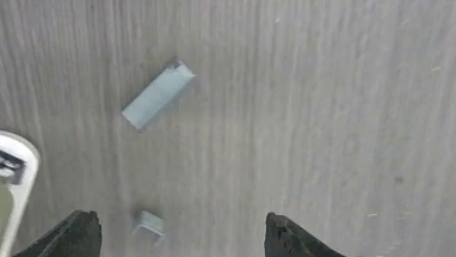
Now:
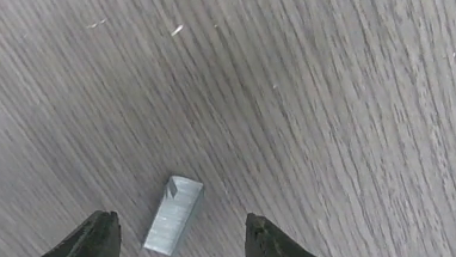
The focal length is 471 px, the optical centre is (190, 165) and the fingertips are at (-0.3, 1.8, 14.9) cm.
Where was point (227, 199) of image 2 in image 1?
[205, 96]
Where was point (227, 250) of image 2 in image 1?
[183, 141]
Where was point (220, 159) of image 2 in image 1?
[216, 60]
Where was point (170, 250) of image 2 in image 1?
[139, 124]
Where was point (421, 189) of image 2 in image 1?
[333, 141]
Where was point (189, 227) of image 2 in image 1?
[165, 109]
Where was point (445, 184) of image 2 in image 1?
[348, 143]
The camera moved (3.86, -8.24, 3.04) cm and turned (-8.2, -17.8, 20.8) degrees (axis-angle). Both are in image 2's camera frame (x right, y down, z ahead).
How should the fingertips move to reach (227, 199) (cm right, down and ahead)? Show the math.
In image 1: (205, 96)
Lens distortion: small
With the camera's turn undone = (205, 96) rotated by (8.2, 17.8, -20.8) degrees = (316, -8)
Shift in y = -8 - 199 = -207 px
Pixels from centre = -8 - 165 = -173 px
Depth = (focal length * move down - pixels from centre * move ahead) / shift = (471 * (-8.24) - (-173) * 3.04) / (-207) = (-3881.04 - (-525.92)) / (-207) = -3355.12 / (-207) = 16.2 cm
Right of the camera = (x - centre x) * depth / focal length = (227 - 190) * 16.2 / 471 = 1.3 cm
Down from the camera = (y - centre y) * depth / focal length = (199 - 165) * 16.2 / 471 = 1.2 cm
From the fingertips = (right, down, depth) - fingertips = (1.3, 1.2, 16.2) - (-0.3, 1.8, 14.9) = (1.6, -0.6, 1.3) cm
Between the fingers? maybe
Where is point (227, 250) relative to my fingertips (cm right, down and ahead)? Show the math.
In image 1: (183, 141)
Lens distortion: small
With the camera's turn undone = (183, 141) rotated by (8.2, 17.8, -20.8) degrees = (310, 48)
Shift in y = 48 - 250 = -202 px
Pixels from centre = 48 - 165 = -117 px
Depth = (focal length * move down - pixels from centre * move ahead) / shift = (471 * (-8.24) - (-117) * 3.04) / (-202) = (-3881.04 - (-355.68)) / (-202) = -3525.36 / (-202) = 17.5 cm
Right of the camera = (x - centre x) * depth / focal length = (227 - 190) * 17.5 / 471 = 1.4 cm
Down from the camera = (y - centre y) * depth / focal length = (250 - 165) * 17.5 / 471 = 3.2 cm
From the fingertips = (right, down, depth) - fingertips = (1.4, 3.2, 17.5) - (-0.3, 1.8, 14.9) = (1.7, 1.4, 2.6) cm
Between the fingers? no
